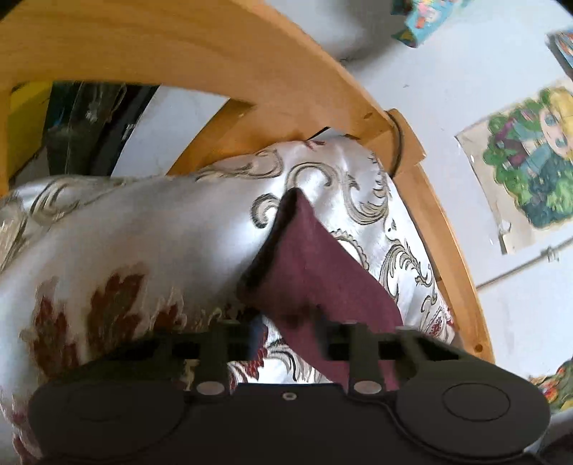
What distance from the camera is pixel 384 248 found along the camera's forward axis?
25.9cm

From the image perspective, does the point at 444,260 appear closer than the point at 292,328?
No

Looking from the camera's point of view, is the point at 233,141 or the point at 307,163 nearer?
the point at 233,141

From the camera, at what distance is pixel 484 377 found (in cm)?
5.4

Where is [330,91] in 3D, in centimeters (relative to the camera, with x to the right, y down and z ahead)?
(3.3, -12.8, 19.1)

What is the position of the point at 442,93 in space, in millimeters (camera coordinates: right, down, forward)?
(284, -287, 381)

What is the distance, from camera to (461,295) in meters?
0.412

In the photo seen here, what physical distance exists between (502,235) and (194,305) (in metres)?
0.531

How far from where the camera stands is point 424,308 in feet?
1.116

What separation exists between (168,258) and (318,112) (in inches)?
7.22

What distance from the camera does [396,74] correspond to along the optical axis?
41.1 centimetres

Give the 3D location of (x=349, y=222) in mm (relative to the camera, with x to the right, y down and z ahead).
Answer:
(55, -23, 240)

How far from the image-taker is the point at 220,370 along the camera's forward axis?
0.222 ft

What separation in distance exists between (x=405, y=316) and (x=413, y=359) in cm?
25.3

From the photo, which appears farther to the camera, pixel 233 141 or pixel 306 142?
pixel 306 142

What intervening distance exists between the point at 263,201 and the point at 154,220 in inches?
2.90

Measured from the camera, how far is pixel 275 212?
0.179 m

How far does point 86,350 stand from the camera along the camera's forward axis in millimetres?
82

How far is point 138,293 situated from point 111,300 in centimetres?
1.4

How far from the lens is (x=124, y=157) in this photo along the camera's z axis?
2.767 feet

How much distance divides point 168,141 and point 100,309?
0.775m

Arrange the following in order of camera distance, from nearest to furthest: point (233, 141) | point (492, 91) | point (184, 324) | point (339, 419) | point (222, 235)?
point (339, 419) → point (184, 324) → point (222, 235) → point (233, 141) → point (492, 91)

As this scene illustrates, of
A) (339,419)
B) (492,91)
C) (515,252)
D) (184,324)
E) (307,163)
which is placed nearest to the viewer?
(339,419)
